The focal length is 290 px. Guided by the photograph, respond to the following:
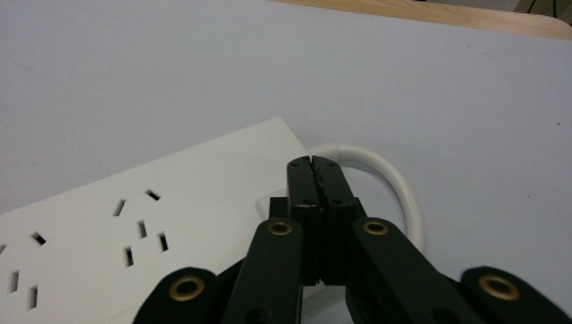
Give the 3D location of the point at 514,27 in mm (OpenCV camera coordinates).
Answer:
(228, -134, 289)

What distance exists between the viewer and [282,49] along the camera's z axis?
23.7 cm

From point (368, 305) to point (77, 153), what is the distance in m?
0.181

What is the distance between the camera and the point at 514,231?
133 mm

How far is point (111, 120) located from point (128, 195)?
0.299 ft

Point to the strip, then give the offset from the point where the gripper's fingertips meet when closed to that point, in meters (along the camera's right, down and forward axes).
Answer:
(135,216), offset (-0.068, 0.013, 0.004)

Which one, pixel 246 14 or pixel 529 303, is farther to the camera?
pixel 246 14

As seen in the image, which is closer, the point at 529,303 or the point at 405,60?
the point at 529,303

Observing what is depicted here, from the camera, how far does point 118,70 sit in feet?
0.737

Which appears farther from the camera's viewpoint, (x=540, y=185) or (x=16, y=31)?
(x=16, y=31)

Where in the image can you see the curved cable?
(397,182)

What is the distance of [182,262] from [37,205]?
7.1cm

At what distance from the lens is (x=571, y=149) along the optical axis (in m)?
0.163

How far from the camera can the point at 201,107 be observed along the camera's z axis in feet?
0.637

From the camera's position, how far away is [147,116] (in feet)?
0.623

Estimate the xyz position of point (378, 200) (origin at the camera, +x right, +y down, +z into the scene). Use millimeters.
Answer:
(47, 19, 145)

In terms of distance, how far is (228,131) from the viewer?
0.179m

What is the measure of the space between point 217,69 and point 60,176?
0.123 metres

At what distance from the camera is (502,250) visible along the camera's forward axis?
0.128 meters
